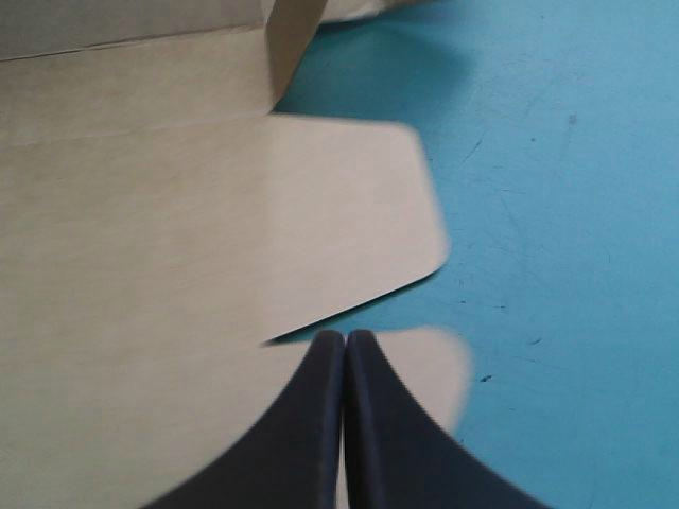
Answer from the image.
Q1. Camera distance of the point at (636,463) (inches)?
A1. ~8.7 inches

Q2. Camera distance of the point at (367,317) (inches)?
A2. ~10.7 inches

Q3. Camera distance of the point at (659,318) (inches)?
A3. ~10.5 inches

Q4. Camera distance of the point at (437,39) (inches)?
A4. ~17.3 inches

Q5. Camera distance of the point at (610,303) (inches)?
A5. ~10.7 inches

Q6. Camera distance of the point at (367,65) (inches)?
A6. ~16.5 inches

